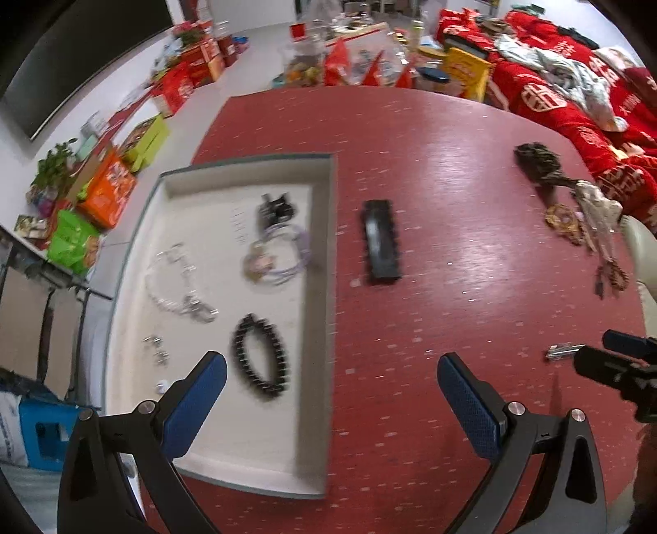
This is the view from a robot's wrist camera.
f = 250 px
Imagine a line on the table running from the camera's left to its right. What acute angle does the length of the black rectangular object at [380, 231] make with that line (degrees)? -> 88
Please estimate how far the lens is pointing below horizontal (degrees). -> 65
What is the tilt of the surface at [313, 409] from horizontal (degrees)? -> 1
